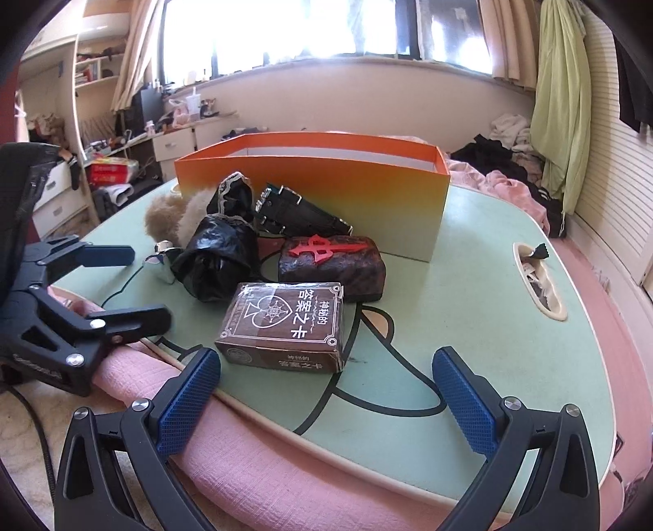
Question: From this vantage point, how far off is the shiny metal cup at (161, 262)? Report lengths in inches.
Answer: From where the picture was taken, the shiny metal cup at (161, 262) is about 6.8in away.

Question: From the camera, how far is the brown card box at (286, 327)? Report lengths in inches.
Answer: Seen from the camera, the brown card box at (286, 327) lies at a depth of 4.7in.

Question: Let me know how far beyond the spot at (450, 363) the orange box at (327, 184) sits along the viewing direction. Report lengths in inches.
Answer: Depth-wise, the orange box at (327, 184) exceeds the spot at (450, 363) by 3.5in.

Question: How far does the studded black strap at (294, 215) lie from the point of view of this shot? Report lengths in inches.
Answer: The camera is separated from the studded black strap at (294, 215) by 6.8in.

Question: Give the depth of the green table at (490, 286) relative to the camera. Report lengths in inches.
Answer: The green table at (490, 286) appears at a camera distance of 6.6in.

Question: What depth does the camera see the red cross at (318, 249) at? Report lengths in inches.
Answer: Along the camera's viewing axis, the red cross at (318, 249) is 6.3in out.

